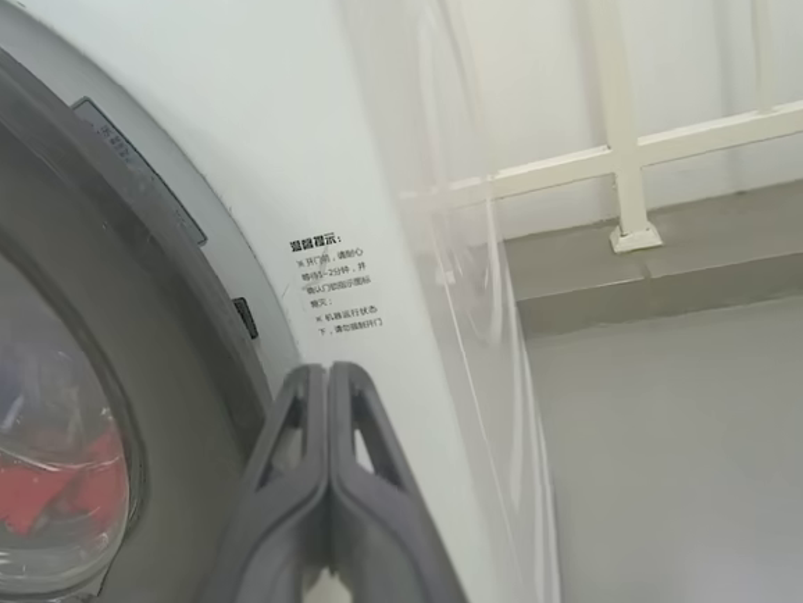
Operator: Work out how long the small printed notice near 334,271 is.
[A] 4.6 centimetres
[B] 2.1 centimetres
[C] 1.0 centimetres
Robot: [A] 4.6 centimetres
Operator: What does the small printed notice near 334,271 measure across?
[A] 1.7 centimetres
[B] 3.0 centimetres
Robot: [B] 3.0 centimetres
